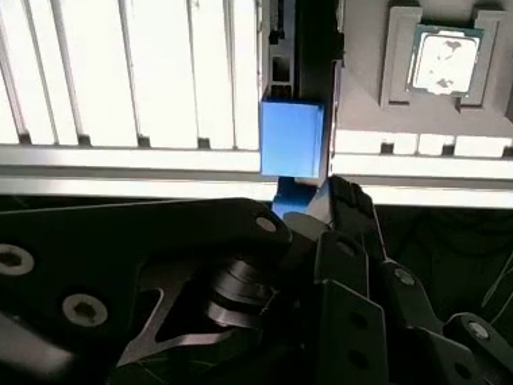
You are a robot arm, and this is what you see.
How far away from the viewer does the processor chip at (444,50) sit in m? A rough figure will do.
0.30 metres
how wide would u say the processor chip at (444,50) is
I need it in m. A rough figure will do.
0.04 metres
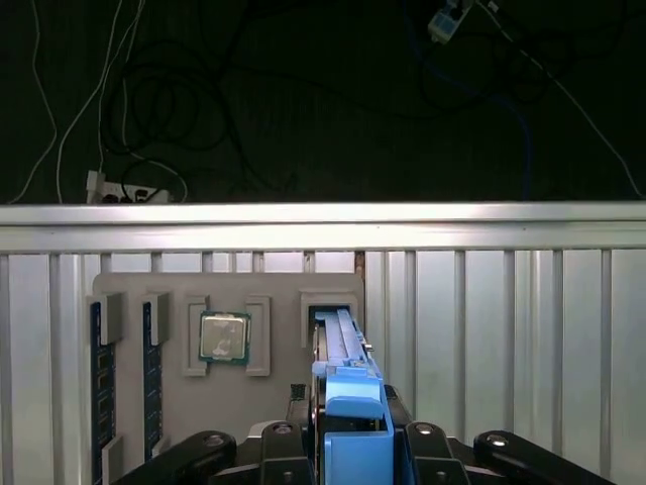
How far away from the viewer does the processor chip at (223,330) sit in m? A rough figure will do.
0.29 metres
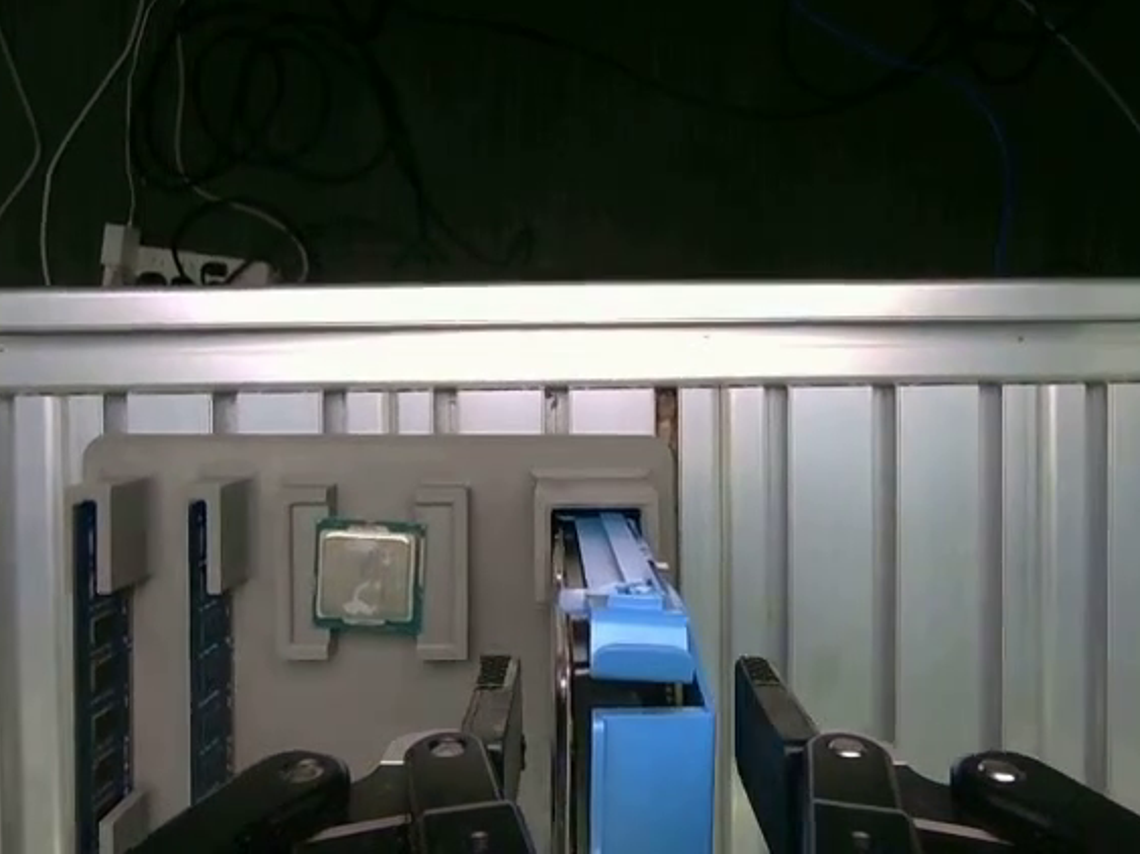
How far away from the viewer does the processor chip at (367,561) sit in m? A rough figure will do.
0.27 metres
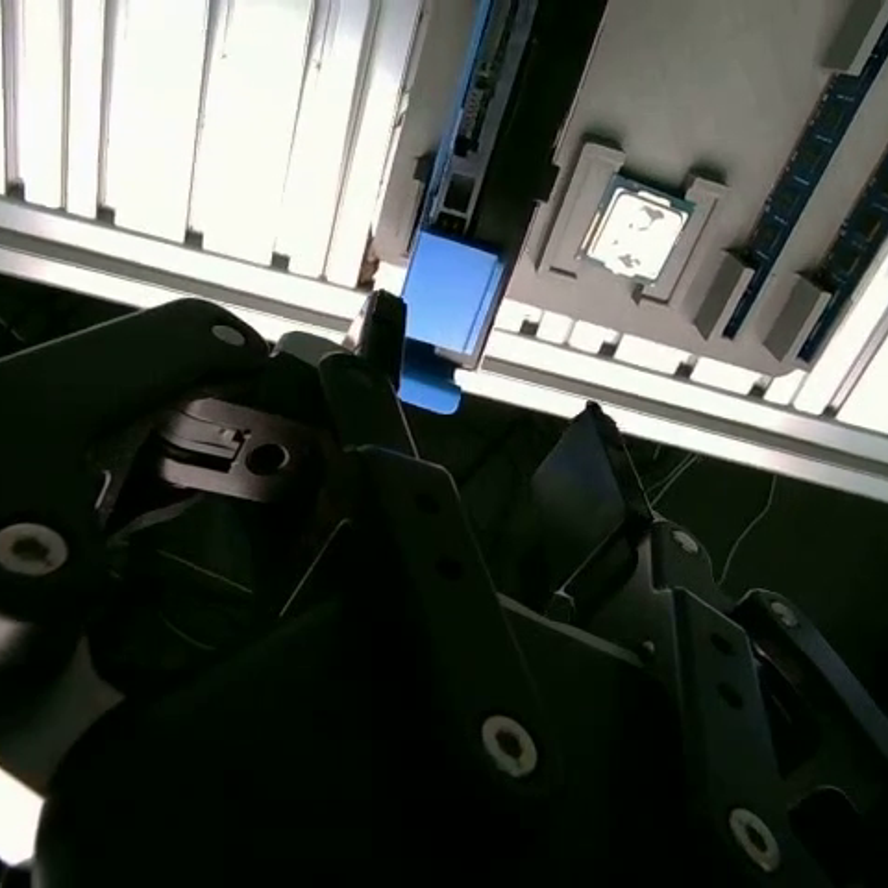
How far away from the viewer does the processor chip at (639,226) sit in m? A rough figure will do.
0.30 metres
